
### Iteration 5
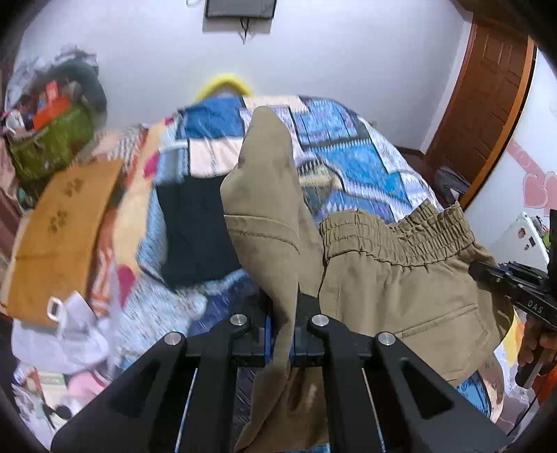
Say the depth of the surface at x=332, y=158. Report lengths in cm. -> About 57.7 cm
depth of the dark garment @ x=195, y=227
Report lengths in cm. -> About 37.1 cm
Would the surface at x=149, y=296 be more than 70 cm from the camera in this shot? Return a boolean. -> False
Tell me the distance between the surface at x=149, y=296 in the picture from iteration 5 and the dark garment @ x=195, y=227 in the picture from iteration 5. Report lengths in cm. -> About 15.3 cm

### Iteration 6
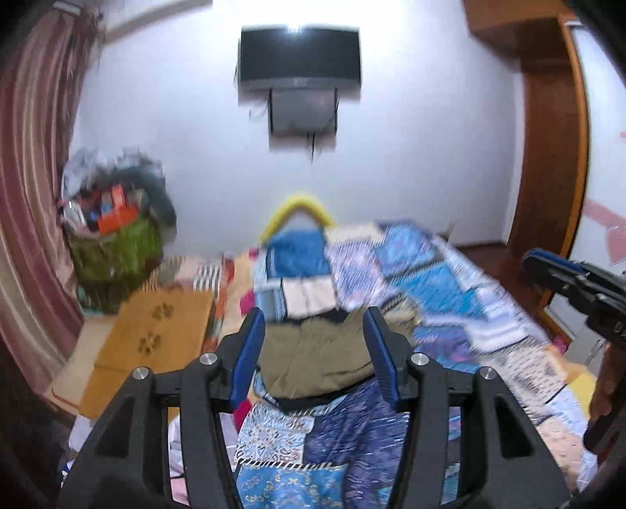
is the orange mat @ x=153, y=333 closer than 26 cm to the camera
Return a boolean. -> False
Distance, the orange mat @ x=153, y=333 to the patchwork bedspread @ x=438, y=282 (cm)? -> About 86.2 cm
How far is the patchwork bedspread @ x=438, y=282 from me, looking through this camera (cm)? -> About 67.8 cm
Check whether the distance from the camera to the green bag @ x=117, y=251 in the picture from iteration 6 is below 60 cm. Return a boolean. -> False
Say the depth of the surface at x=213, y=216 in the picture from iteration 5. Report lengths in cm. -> About 39.5 cm
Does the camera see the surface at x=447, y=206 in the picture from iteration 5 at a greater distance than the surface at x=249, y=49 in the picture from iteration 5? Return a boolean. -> True
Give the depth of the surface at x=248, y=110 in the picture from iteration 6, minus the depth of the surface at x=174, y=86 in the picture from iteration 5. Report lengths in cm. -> 20.6 cm
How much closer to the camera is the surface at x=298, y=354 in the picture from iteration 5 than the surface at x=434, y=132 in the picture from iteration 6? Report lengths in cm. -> 138.2 cm
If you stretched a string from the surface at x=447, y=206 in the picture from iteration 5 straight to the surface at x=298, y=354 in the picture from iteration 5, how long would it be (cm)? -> About 200.6 cm
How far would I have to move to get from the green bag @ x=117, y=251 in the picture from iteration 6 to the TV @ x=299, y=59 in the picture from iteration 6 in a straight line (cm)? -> About 151.3 cm
